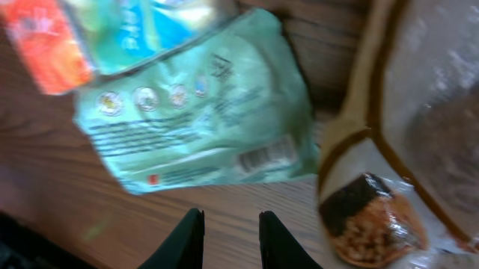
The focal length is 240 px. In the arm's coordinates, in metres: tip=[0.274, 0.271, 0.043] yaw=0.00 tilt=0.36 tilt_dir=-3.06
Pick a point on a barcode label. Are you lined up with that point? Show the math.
Barcode label: pixel (273, 156)
Where the gripper would land: (257, 180)
Error right in the picture: about 0.007 m
Error up in the picture: about 0.014 m
Picture right, in the arm's axes = (cos(yaw), sin(yaw)) = (cos(0.00), sin(0.00)) = (1.000, 0.000)
Picture up, in the arm's axes = (-sin(yaw), cos(yaw)) = (0.000, 1.000)
Move = error right * picture right + error up * picture up = 0.007 * (1.000, 0.000) + 0.014 * (0.000, 1.000) = (0.007, 0.014) m
Goal = tip + move = (0.274, 0.271) + (0.007, 0.014) = (0.281, 0.285) m
Distance to move = sqrt(0.007^2 + 0.014^2) = 0.016 m
Lined up (within 0.02 m)? 0.016 < 0.02, so yes
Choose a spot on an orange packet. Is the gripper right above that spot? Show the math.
Orange packet: pixel (39, 28)
Where the gripper would land: (257, 180)
Error right in the picture: about -0.118 m
Error up in the picture: about 0.066 m
Picture right, in the arm's axes = (cos(yaw), sin(yaw)) = (cos(0.00), sin(0.00)) = (1.000, 0.000)
Picture up, in the arm's axes = (-sin(yaw), cos(yaw)) = (0.000, 1.000)
Move = error right * picture right + error up * picture up = -0.118 * (1.000, 0.000) + 0.066 * (0.000, 1.000) = (-0.118, 0.066) m
Goal = tip + move = (0.274, 0.271) + (-0.118, 0.066) = (0.156, 0.337) m
Distance to move = sqrt((-0.118)^2 + 0.066^2) = 0.135 m
Lined up (within 0.02 m)? 0.135 >= 0.02, so no
